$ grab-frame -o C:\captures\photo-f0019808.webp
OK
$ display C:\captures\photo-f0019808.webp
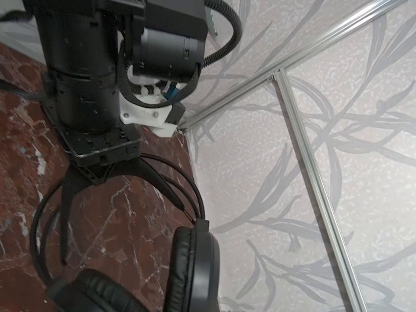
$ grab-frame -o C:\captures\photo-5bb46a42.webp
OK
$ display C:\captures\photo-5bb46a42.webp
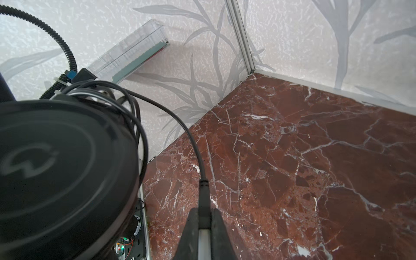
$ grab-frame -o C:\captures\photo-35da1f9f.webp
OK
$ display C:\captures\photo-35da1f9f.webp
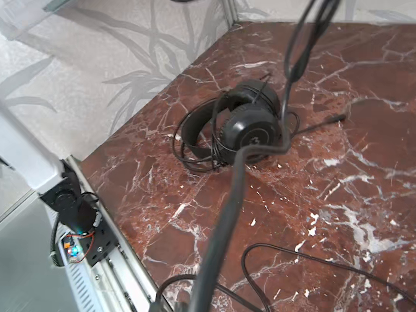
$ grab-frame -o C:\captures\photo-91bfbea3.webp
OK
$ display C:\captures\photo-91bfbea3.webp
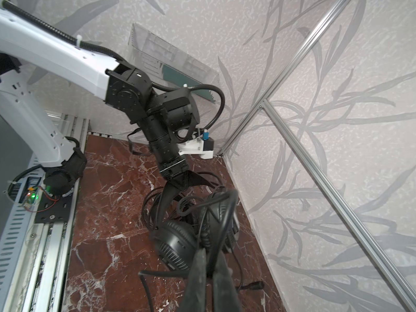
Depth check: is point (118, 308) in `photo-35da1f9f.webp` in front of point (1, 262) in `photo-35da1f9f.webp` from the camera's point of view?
yep
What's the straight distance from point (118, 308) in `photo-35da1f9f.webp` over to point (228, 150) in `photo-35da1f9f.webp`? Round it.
About 12 in, straight-line.
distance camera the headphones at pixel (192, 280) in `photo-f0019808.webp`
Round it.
Maybe 8 in.
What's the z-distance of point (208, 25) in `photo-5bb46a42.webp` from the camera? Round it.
Around 24 in.
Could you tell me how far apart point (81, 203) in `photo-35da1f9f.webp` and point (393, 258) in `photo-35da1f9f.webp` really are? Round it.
roughly 20 in
